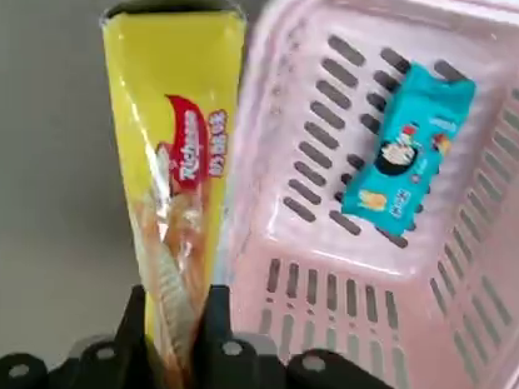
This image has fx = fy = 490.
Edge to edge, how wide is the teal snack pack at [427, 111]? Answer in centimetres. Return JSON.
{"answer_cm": 4.9}
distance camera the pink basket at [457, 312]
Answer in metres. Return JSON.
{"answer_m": 0.352}
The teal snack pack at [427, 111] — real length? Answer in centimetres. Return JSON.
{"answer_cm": 12.0}
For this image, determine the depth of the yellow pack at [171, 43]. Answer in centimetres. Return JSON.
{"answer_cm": 11.5}
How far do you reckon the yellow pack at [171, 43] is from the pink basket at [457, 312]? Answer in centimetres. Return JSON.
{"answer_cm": 33.9}
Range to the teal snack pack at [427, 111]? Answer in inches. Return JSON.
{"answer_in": 13.8}
